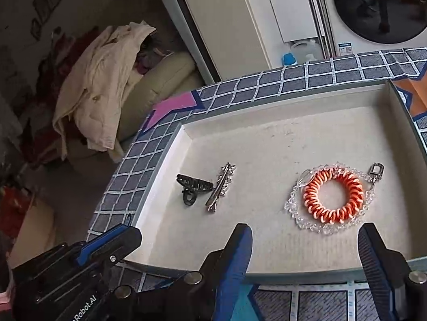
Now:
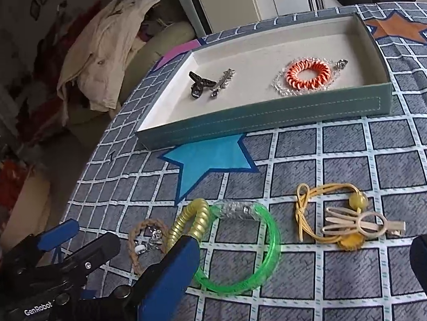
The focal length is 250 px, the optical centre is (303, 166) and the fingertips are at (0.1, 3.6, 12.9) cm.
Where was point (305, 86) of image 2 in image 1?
[330, 221]
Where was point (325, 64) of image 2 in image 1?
[355, 178]
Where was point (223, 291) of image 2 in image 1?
out of view
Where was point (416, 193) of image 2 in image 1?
out of view
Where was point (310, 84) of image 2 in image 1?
[337, 218]
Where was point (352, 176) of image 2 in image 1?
out of view
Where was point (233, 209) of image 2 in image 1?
out of view
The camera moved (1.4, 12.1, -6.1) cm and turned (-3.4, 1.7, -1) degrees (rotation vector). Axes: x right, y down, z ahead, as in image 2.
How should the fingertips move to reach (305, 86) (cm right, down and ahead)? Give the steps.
In image 1: (330, 221)
Lens distortion: small
With the camera's turn undone = (330, 221) rotated by (3.4, -1.7, 1) degrees = (321, 206)
Disparity in y = 206 - 86 = 120 px
Pixels from centre = 206 - 166 = 40 px
Depth = (focal length * move down - pixels from centre * move ahead) / disparity = (250 * 12.1 - 40 * (-6.1)) / 120 = (3025 - (-244)) / 120 = 3269 / 120 = 27.2 cm
Right of the camera ~ 0.2 cm
Down from the camera ~ -9.0 cm
From the fingertips = (right, down, depth) - fingertips = (0.2, -9.0, 27.2) - (0.1, 3.6, 12.9) = (0.1, -12.6, 14.3) cm
Between the fingers? no
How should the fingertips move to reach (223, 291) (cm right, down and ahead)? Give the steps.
In image 1: out of view, so can't triangulate
Depth ~ 14.8 cm
Right of the camera ~ -5.4 cm
Down from the camera ~ 8.4 cm
From the fingertips = (right, down, depth) - fingertips = (-5.4, 8.4, 14.8) - (0.1, 3.6, 12.9) = (-5.5, 4.8, 1.9) cm
Between the fingers? no
